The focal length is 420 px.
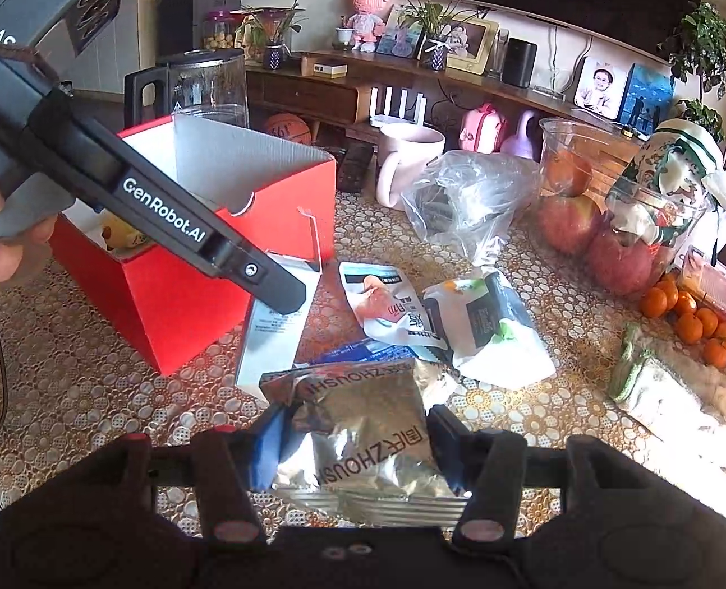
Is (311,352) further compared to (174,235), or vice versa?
(311,352)

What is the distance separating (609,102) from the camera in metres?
1.395

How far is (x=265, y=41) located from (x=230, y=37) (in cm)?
24.5

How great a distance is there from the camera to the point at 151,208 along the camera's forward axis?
117 millimetres

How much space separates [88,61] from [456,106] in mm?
3279

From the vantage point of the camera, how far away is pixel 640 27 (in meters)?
1.109

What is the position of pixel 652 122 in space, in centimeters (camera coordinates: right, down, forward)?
(119.8, -73.1, 131.9)

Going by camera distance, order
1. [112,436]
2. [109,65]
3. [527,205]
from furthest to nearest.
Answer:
[109,65]
[527,205]
[112,436]

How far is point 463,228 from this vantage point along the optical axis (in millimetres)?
443

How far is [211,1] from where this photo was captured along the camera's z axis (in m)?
1.925

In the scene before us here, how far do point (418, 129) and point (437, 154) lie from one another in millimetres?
64

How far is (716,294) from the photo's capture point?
1.255 ft

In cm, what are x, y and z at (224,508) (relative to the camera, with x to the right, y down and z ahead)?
(-2.3, 3.5, 6.0)

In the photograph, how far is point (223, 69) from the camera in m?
0.472

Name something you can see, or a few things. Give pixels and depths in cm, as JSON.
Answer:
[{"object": "silver foil packet", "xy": [364, 436], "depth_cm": 12.5}]

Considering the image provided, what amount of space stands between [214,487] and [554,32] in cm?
196.3

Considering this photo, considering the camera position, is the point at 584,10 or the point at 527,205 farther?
the point at 584,10

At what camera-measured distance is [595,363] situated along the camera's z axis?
0.343m
